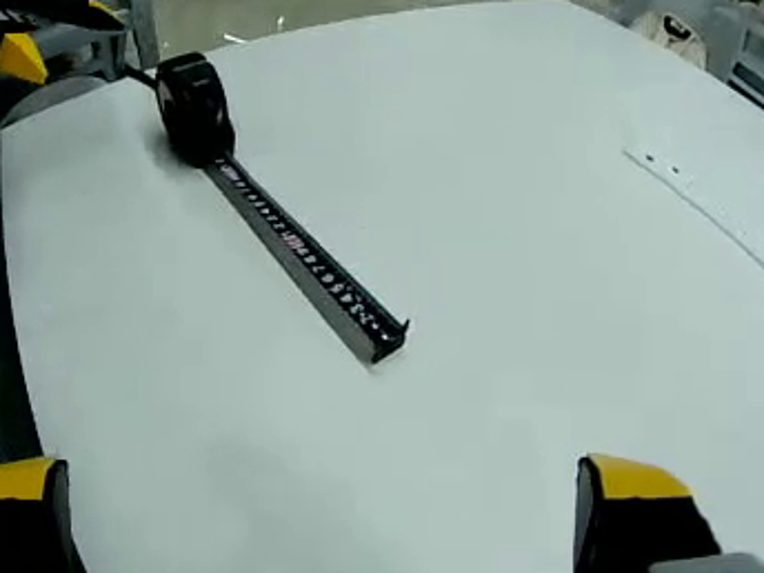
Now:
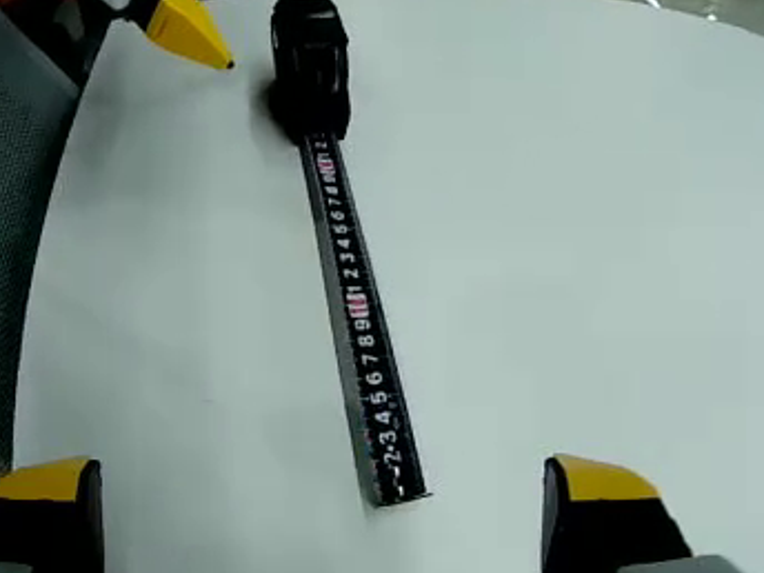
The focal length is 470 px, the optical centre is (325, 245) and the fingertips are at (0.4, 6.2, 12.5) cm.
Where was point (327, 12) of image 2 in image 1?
[198, 61]
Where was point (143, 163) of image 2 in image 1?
[78, 208]
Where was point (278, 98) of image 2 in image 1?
[176, 134]
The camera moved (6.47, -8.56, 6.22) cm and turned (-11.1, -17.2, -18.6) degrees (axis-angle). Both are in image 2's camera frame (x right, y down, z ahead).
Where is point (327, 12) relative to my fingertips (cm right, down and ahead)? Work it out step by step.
Same point in image 1: (198, 61)
Lens distortion: large, but it has little effect on this depth
Corrected for the turn = (198, 61) rotated by (11.1, 17.2, 18.6) degrees = (421, -60)
Parallax in x = 421 - 327 = 94 px
Pixels from centre = 421 - 325 = 96 px
Depth = (focal length × move right - pixels from centre × move ahead) / parallax = (470 × 6.47 - 96 × 6.22) / 94 = (3040.9 - 597.12) / 94 = 2443.78 / 94 = 26.0 cm
Right of the camera ≈ 0.1 cm
Down from the camera ≈ -14.2 cm
From the fingertips = (right, down, depth) - fingertips = (0.1, -14.2, 26.0) - (0.4, 6.2, 12.5) = (-0.3, -20.4, 13.5) cm
Between the fingers? no
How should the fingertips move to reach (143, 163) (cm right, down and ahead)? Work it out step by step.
Same point in image 1: (78, 208)
Lens distortion: too large to triangulate
Estimated depth ≈ 31.3 cm
Right of the camera ≈ -13.0 cm
Down from the camera ≈ -5.9 cm
From the fingertips = (right, down, depth) - fingertips = (-13.0, -5.9, 31.3) - (0.4, 6.2, 12.5) = (-13.4, -12.1, 18.8) cm
Between the fingers? no
